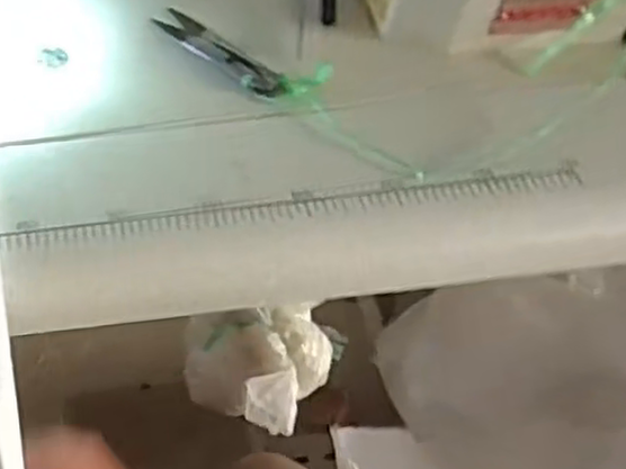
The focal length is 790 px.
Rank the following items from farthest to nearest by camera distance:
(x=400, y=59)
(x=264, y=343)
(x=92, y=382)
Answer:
(x=92, y=382)
(x=264, y=343)
(x=400, y=59)

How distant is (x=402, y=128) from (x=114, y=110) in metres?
0.16

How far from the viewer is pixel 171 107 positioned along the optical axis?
1.542 ft

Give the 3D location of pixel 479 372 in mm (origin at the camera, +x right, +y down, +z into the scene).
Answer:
(169, 151, 920)

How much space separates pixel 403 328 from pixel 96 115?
2.013 feet

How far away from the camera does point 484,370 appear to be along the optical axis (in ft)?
3.01

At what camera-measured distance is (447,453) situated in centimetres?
91.3

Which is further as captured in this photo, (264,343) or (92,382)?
(92,382)

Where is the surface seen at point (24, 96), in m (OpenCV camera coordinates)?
(-0.168, -0.083, 0.451)

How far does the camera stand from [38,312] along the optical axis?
1.234 ft

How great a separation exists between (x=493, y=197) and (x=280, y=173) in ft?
0.36

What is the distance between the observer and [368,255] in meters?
0.44

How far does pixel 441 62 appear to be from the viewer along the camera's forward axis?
1.687ft

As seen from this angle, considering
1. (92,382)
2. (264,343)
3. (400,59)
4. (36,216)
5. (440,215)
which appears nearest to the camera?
(36,216)

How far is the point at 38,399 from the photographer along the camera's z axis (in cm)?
90.9

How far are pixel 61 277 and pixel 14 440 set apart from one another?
103 millimetres

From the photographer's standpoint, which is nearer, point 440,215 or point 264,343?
point 440,215

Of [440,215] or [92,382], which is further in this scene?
[92,382]

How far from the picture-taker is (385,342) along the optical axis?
40.44 inches

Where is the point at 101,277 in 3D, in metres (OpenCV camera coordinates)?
(-0.107, 0.021, 0.397)

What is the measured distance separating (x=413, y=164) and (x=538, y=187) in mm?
64

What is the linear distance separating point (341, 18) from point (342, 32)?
0.01 m

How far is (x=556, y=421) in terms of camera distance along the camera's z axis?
86.2 cm
